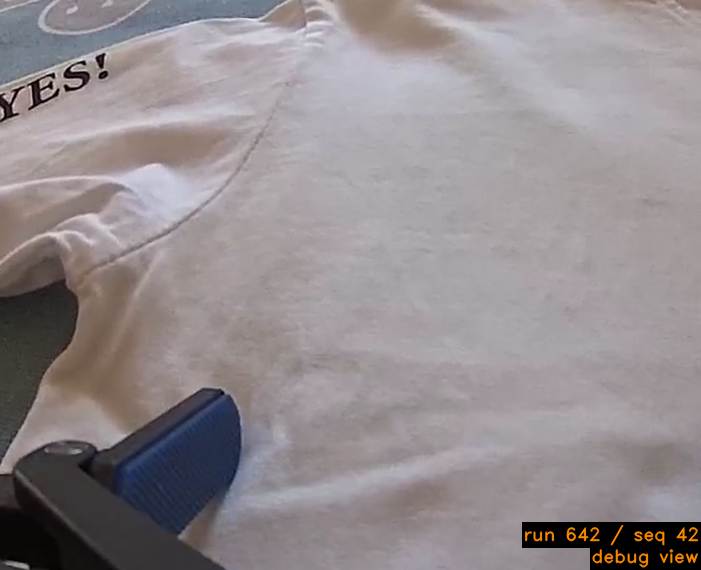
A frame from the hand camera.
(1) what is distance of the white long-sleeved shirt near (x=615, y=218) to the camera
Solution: about 18.8 centimeters
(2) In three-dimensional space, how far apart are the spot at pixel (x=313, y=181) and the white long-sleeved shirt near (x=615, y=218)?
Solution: about 7.9 centimeters
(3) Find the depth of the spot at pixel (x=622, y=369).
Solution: about 15.5 centimeters
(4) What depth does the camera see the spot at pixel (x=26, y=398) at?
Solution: about 17.4 centimeters
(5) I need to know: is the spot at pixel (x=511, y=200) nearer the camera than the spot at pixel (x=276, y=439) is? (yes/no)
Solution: no
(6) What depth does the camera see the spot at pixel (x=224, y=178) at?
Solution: about 21.4 centimeters
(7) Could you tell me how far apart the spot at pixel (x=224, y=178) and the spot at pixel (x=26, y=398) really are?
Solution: about 8.0 centimeters
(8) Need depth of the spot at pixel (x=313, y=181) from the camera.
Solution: about 21.0 centimeters
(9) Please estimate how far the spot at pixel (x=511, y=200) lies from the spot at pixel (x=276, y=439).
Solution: about 8.7 centimeters
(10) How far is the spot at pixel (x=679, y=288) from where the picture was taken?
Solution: about 16.9 centimeters
